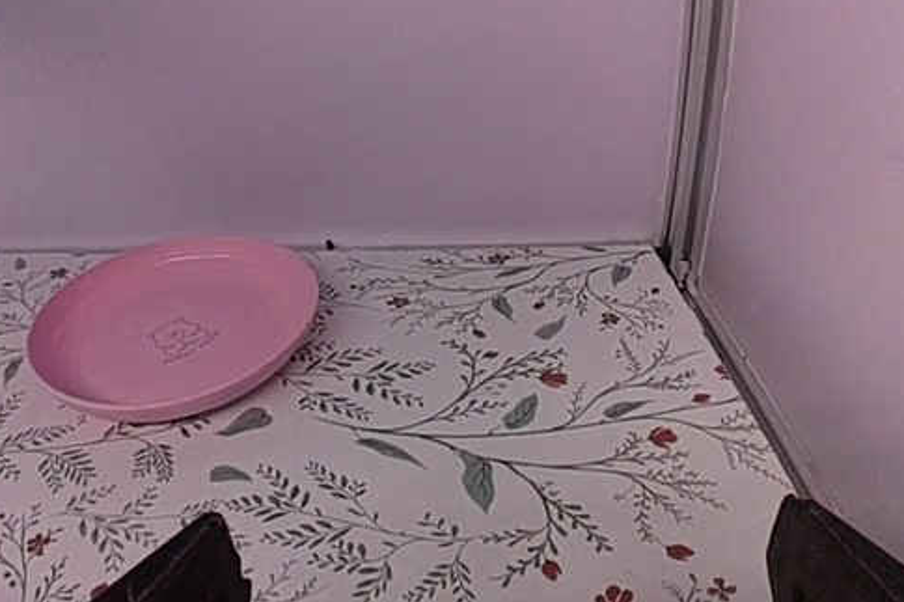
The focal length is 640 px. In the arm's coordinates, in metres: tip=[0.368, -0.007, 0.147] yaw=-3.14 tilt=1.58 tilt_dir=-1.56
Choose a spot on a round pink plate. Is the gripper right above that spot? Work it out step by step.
Round pink plate: pixel (174, 325)
Going straight down, the gripper lands: below the picture
Gap right in the picture ≈ -0.216 m
Gap up in the picture ≈ 0.254 m
Picture right, in the arm's axes = (cos(yaw), sin(yaw)) = (cos(-3.14), sin(-3.14)) = (-1.000, -0.002)
Picture up, in the arm's axes = (-sin(yaw), cos(yaw)) = (0.002, -1.000)
Move = gap right × picture right + gap up × picture up = -0.216 × (-1.000, -0.002) + 0.254 × (0.002, -1.000) = (0.217, -0.254) m
New position = tip + move = (0.368, -0.007) + (0.217, -0.254) = (0.585, -0.261) m
Length of the move = √(0.217² + (-0.254)²) = 0.334 m
Lined up (within 0.02 m)? 0.334 ≥ 0.02, so no
